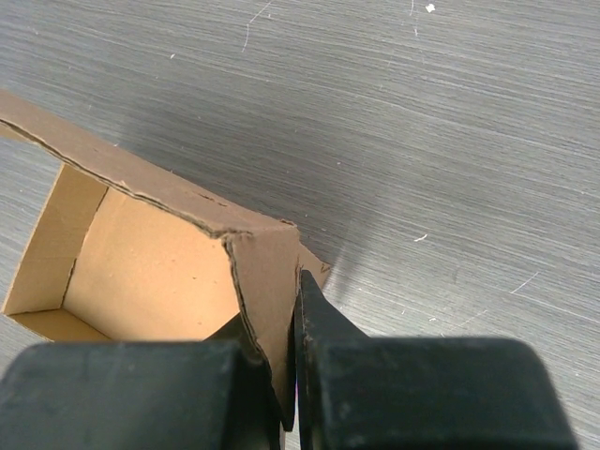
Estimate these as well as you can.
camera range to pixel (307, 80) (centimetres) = 35.7
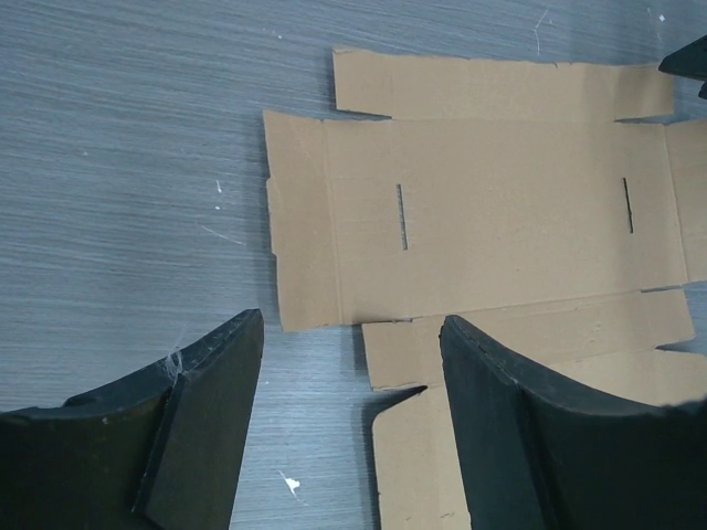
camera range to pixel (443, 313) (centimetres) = 38.8
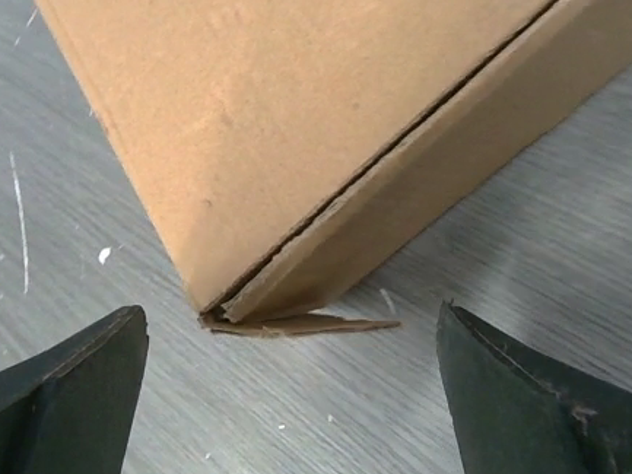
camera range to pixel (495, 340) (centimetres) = 11.4
